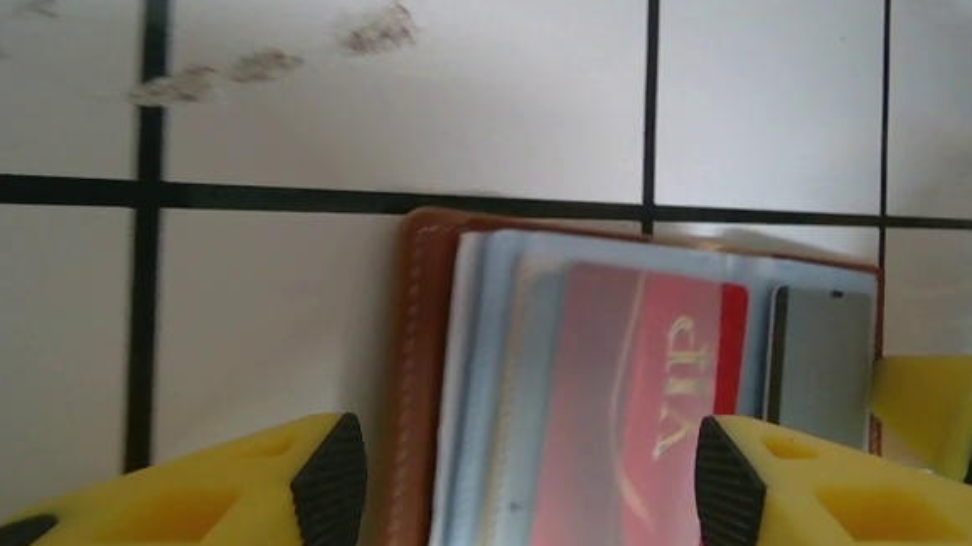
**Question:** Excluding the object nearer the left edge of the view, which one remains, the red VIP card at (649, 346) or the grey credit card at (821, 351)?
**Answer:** The grey credit card.

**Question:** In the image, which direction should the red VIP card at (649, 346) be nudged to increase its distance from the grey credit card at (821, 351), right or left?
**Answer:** Left.

